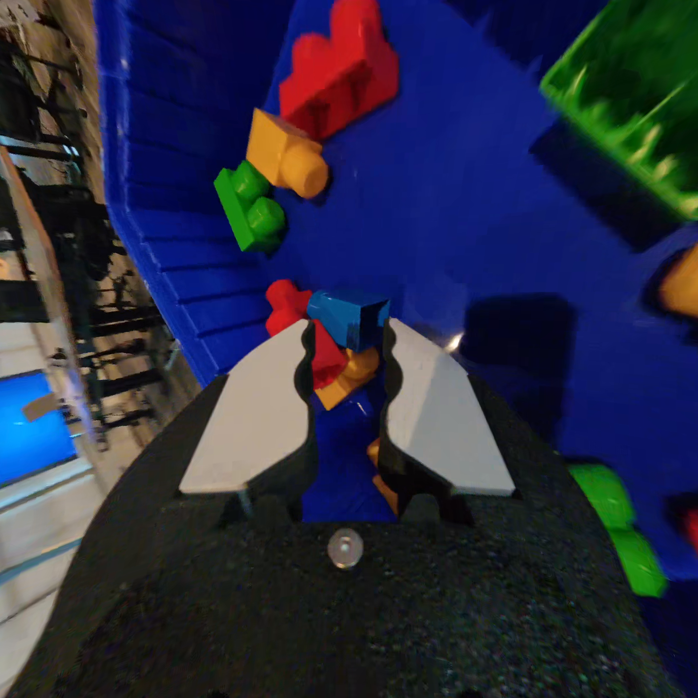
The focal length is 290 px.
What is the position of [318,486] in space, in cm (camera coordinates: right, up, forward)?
(-2.1, -9.4, 20.0)

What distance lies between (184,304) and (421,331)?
17.6 cm

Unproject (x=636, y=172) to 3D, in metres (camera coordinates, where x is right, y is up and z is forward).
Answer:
(0.087, 0.053, 0.089)

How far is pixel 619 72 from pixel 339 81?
4.61 inches

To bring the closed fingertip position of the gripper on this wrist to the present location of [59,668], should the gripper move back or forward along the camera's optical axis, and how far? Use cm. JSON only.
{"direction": "back", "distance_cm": 10.3}

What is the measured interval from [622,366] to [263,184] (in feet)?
0.839

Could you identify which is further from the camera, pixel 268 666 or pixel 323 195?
pixel 323 195

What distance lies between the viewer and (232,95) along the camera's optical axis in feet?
0.683

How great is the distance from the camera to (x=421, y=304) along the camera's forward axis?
0.186 metres

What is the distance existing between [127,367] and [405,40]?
5.017 m

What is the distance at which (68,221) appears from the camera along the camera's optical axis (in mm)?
1777

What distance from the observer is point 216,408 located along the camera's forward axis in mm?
80

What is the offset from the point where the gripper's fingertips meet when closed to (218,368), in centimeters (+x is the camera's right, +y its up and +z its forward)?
(-9.2, -2.5, 6.5)

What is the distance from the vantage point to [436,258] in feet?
0.563

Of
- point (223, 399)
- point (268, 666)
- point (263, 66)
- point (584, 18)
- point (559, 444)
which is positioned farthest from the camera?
point (263, 66)

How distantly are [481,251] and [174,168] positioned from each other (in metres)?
0.237

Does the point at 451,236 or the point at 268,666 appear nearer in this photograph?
the point at 268,666

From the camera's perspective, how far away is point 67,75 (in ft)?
9.007

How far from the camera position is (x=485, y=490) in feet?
0.201

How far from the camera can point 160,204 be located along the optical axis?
24.6 centimetres

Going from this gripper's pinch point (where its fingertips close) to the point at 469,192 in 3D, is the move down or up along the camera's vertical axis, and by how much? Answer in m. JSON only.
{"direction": "up", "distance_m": 0.069}

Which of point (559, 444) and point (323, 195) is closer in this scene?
point (559, 444)

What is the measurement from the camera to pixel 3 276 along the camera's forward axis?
3.858 metres

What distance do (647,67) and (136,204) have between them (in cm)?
30.4

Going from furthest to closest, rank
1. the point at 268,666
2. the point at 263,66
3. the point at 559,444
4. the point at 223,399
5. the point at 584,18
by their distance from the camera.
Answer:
the point at 263,66
the point at 559,444
the point at 584,18
the point at 223,399
the point at 268,666

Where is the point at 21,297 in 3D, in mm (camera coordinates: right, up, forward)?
(-2808, 438, 2512)

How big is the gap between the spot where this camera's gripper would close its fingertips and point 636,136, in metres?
0.116
